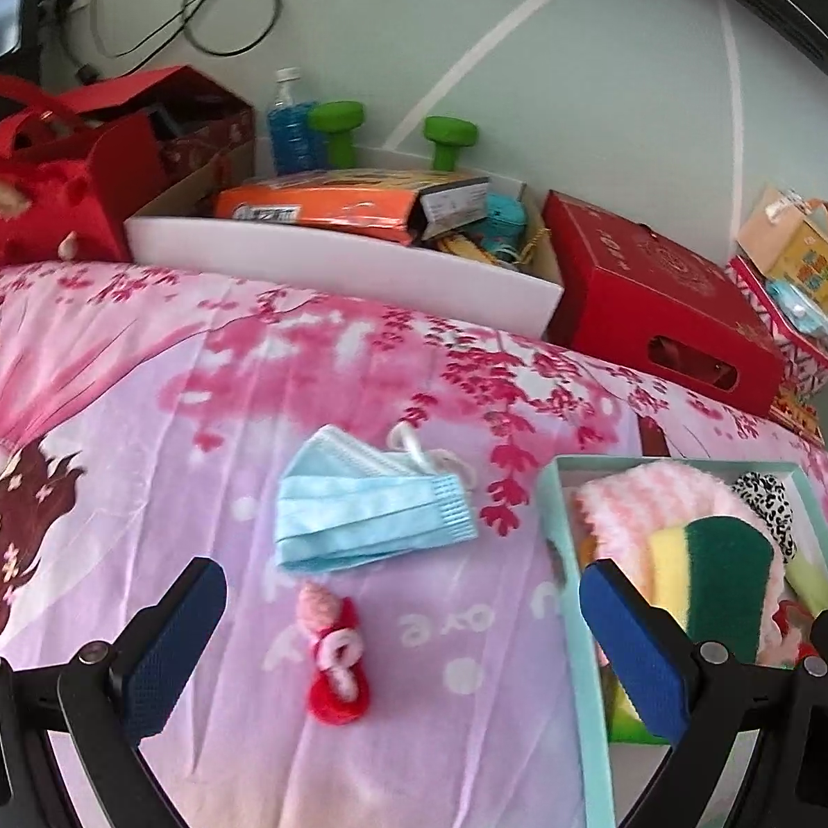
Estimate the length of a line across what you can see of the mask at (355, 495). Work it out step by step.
Physical size ≈ 8.5 cm
Edges: (277, 502), (468, 487)
Size in pixels = √((468 - 277)² + (502 - 487)²) = 192 px
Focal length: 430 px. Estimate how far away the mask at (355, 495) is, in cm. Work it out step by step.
Distance from the camera = focal length · physical size / size in pixels = 430 · 8.5 / 192 = 19.0 cm
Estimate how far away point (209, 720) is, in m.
0.138
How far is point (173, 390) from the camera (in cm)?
23.5
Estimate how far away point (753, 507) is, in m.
0.224
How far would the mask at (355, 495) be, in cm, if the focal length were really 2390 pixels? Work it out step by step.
Distance from the camera = focal length · physical size / size in pixels = 2390 · 8.5 / 192 = 105.8 cm
